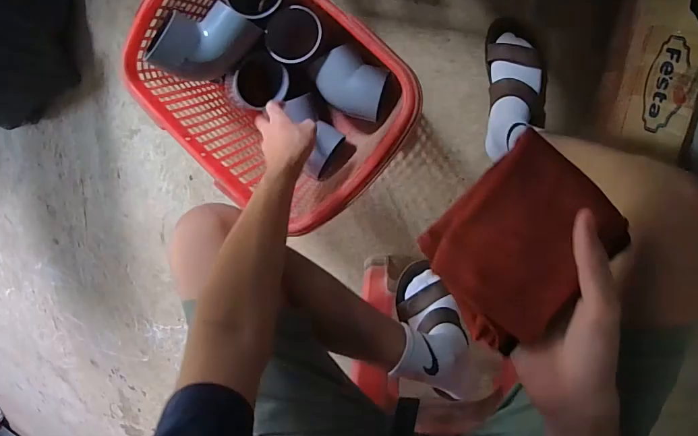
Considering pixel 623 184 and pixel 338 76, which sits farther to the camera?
pixel 338 76

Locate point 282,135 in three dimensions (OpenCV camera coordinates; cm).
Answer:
(-8.6, -10.6, 52.4)

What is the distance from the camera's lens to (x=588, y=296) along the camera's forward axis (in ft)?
0.690

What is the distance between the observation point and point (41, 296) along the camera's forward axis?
122.2cm

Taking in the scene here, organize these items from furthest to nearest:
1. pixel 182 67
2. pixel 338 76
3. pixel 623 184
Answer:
1. pixel 338 76
2. pixel 182 67
3. pixel 623 184

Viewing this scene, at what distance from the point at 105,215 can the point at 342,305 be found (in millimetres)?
828

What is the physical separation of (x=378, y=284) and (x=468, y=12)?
0.527 meters

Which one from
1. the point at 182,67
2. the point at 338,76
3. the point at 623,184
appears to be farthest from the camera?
the point at 338,76

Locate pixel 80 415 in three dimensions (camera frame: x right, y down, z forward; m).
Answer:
(-1.221, 0.907, 1.427)

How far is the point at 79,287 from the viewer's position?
1.146m

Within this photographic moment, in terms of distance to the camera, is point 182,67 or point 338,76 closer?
point 182,67

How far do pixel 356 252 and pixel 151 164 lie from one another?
0.525 m

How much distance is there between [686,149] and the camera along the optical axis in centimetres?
35.2

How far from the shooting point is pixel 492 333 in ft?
0.822

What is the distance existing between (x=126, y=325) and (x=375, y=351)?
3.202ft

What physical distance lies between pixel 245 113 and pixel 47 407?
6.367 ft

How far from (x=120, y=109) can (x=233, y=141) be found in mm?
426

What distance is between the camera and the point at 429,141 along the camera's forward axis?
0.767 meters

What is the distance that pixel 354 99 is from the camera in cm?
66.2

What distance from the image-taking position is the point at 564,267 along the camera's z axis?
229mm

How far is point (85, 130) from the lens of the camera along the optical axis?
93.3 cm

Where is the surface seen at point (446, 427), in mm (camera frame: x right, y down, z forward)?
(118, 260, 455)
